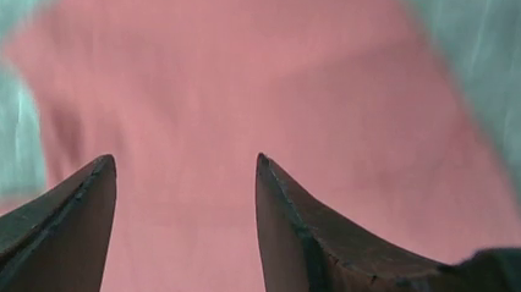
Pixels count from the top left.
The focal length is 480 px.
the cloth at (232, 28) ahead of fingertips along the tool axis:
9.2cm.
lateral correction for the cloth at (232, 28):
Right by 2.0cm.
